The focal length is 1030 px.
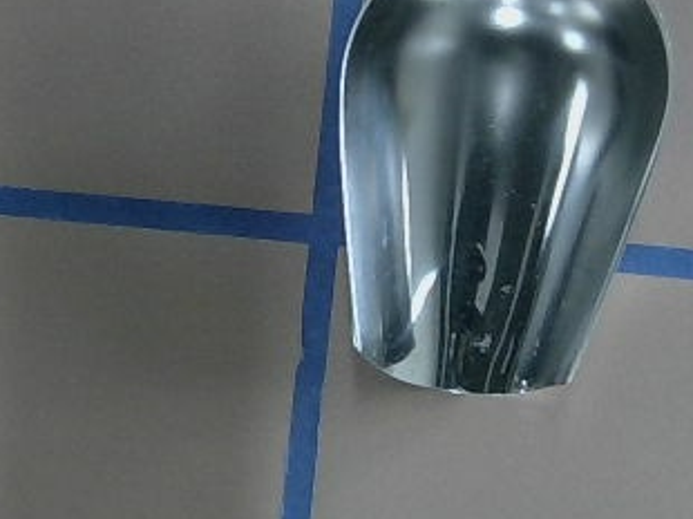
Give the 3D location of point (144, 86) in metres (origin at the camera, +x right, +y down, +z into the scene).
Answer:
(-0.069, -0.059, 0.351)

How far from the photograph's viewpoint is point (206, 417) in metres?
0.351

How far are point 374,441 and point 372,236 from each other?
0.243ft

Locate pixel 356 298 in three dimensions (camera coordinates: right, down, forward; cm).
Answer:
(0.3, 1.2, 32.2)

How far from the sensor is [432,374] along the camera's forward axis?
33.5 cm

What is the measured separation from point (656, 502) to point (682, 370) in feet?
0.146

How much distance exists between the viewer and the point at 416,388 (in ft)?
1.140

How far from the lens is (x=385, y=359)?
0.331 m

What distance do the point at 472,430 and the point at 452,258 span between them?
2.46 inches

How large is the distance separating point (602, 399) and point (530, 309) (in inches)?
1.82

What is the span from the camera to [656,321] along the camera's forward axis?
0.344 metres

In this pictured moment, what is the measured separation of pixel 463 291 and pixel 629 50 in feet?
0.290

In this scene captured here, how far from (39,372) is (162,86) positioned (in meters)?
0.106

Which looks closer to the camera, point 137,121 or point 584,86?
point 584,86

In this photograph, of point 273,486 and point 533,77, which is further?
point 273,486

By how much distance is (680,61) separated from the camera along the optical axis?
34.2 centimetres

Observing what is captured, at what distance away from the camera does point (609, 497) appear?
13.59 inches

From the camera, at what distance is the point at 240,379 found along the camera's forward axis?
351mm

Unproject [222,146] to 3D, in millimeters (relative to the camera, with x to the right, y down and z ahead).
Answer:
(-42, -38, 350)

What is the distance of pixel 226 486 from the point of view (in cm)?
35.1

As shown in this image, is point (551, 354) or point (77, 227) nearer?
point (551, 354)
